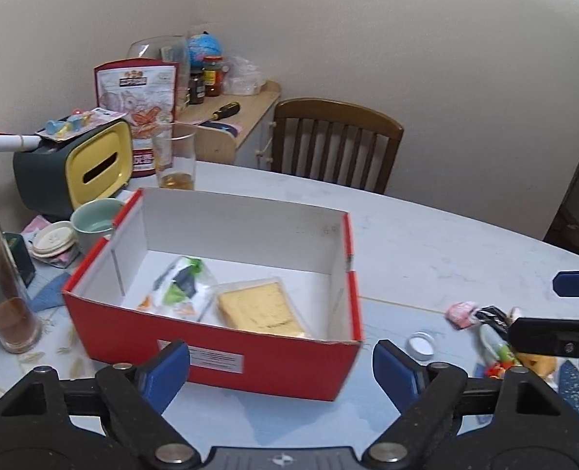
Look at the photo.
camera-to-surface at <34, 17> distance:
46 centimeters
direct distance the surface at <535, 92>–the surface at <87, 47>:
144 centimeters
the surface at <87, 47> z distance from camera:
64 centimeters
